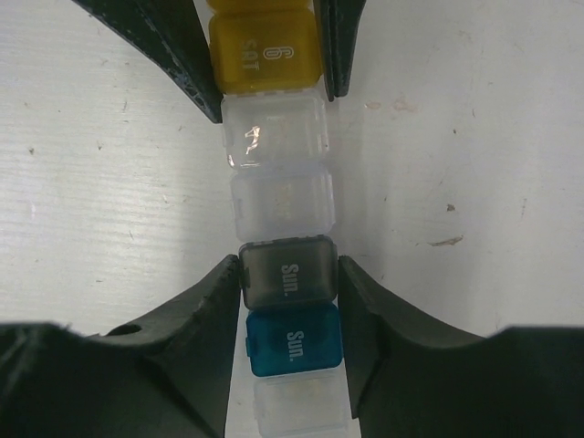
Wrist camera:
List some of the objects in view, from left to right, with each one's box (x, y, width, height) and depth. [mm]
clear plastic pill box: [222, 90, 106, 80]; 136 mm
clear plastic pill box: [231, 162, 104, 81]; 140 mm
clear plastic pill box: [255, 369, 94, 69]; 156 mm

